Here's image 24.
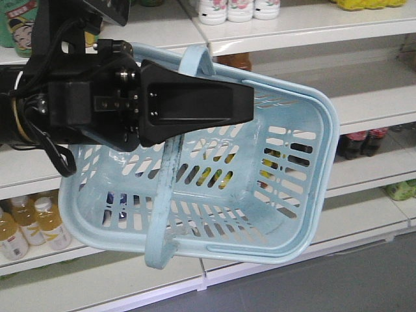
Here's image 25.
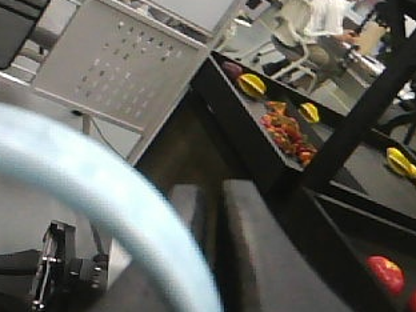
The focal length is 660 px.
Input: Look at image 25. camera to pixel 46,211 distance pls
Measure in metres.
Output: 2.31
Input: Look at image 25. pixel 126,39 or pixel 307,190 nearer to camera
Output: pixel 307,190
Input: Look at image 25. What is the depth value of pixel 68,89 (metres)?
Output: 2.10
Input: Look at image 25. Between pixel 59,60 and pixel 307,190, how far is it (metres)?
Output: 0.87
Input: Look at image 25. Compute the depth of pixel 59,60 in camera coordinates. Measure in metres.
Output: 2.02
